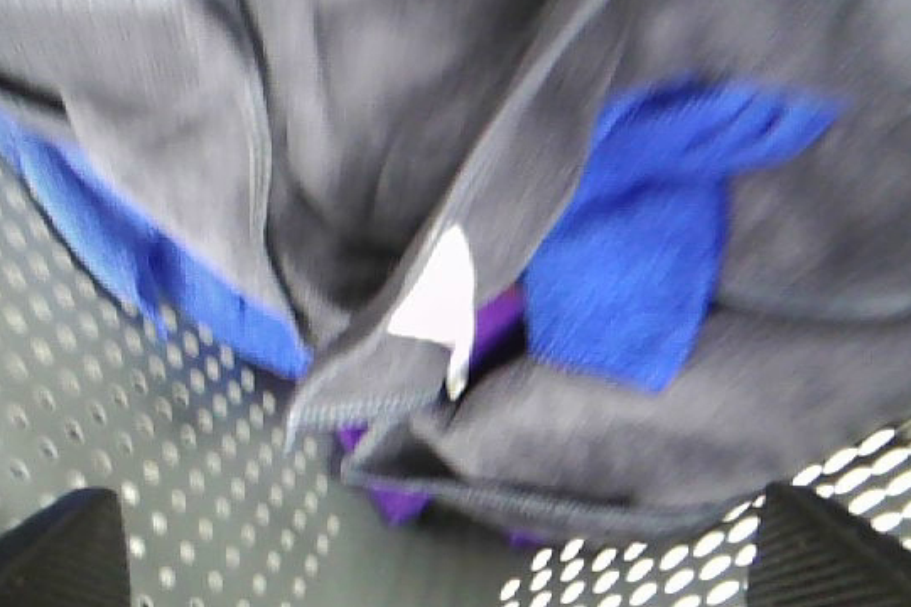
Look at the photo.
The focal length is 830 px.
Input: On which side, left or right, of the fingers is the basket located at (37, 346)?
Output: left
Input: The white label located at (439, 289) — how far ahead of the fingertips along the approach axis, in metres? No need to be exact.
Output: 0.06 m
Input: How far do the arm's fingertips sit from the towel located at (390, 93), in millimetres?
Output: 115 mm
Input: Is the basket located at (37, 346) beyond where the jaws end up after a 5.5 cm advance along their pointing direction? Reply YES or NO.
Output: YES
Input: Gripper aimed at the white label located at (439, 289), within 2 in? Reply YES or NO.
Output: YES
